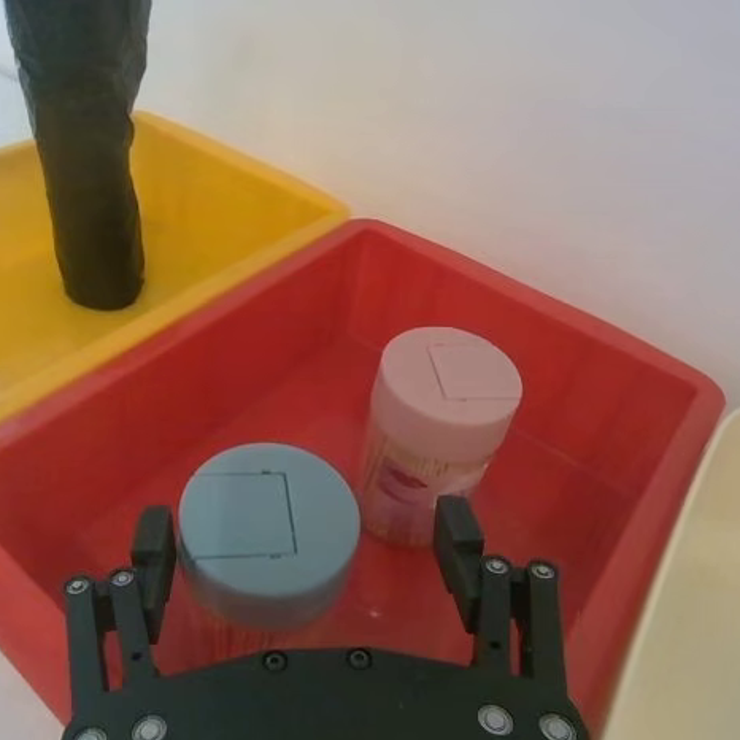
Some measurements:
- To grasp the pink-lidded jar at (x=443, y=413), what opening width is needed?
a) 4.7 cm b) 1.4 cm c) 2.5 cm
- a)
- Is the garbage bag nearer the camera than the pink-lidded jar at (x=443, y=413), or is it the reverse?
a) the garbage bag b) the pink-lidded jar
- b)
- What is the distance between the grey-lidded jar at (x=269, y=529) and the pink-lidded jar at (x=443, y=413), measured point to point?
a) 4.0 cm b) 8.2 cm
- b)
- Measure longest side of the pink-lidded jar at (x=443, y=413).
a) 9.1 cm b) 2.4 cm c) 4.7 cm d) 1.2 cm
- a)
